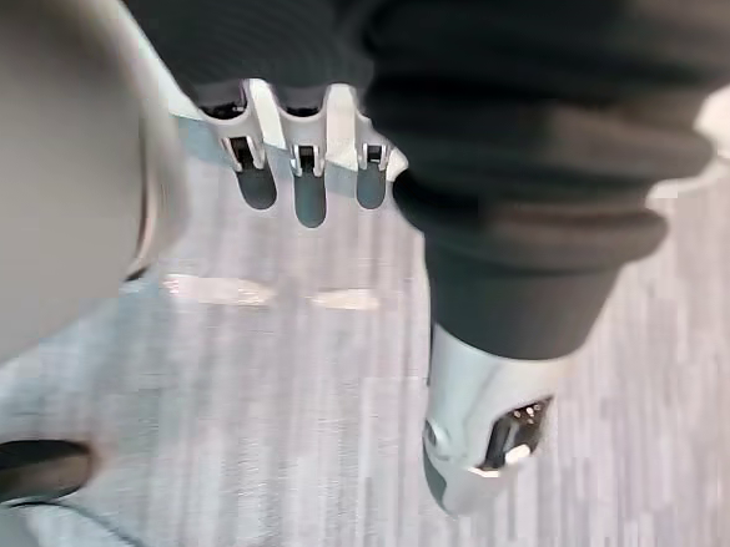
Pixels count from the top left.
Which is closer to the camera if you compare the surface at (413, 256) and the surface at (89, 494)? Answer in JSON.
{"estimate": "surface at (89, 494)"}
In terms of depth, which comes first from the camera: the surface at (197, 31) or the surface at (56, 173)? Answer in JSON.
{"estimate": "surface at (197, 31)"}
How much farther from the viewer is the surface at (270, 441) than the surface at (82, 451)? Measure in meters. Answer in JSON.
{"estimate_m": 0.113}
Need depth of the surface at (547, 460) from the camera. Measure in meters. Answer in JSON.
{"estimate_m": 0.895}
How far is the surface at (56, 173) from the surface at (413, 256)? Measure in meters. Answer in JSON.
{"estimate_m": 0.685}
